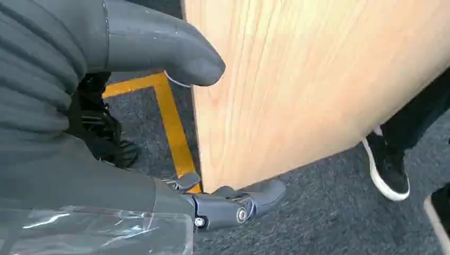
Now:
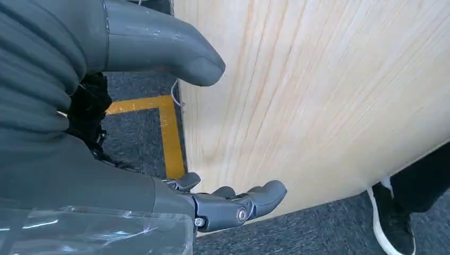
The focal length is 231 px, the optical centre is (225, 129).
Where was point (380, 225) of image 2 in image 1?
[377, 170]
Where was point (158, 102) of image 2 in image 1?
[152, 81]
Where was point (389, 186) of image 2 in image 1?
[381, 133]
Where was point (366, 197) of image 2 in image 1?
[361, 147]
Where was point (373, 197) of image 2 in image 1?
[368, 146]
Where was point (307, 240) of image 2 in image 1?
[310, 192]
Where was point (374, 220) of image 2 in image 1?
[370, 166]
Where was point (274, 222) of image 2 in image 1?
[278, 180]
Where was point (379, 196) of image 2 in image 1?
[374, 144]
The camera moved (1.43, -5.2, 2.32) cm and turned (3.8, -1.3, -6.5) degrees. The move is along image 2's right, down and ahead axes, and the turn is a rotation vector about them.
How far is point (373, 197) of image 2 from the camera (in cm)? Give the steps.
In image 1: (368, 146)
Lens distortion: small
With the camera's turn undone = (368, 146) rotated by (-3.8, 1.3, 6.5) degrees = (373, 179)
Parallax in y = 179 - 197 = -18 px
Pixels from centre = 179 - 129 = 50 px
Depth = (focal length * move down - pixels from centre * move ahead) / parallax = (231 * (-5.2) - 50 * 2.32) / (-18) = (-1201.2 - 116) / (-18) = -1317.2 / (-18) = 73.2 cm
